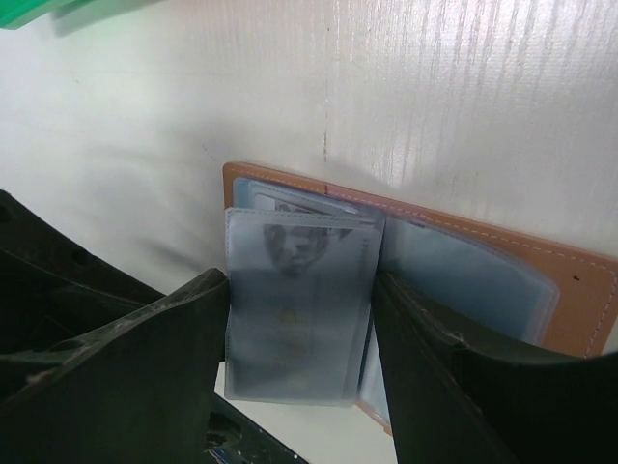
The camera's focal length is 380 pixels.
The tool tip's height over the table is 0.9 inches.
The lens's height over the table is 4.9 inches.
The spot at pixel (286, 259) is 1.3 inches above the table.
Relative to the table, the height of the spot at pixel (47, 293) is 3.4 inches.
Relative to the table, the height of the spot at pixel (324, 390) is 0.9 inches.
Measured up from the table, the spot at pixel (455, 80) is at 0.0 inches.
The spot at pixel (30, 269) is 3.5 inches above the table.
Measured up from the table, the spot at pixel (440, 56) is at 0.0 inches.
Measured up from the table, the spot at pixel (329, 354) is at 0.8 inches.
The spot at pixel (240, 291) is 1.7 inches above the table.
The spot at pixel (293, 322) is 1.2 inches above the table.
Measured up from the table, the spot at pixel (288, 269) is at 1.2 inches.
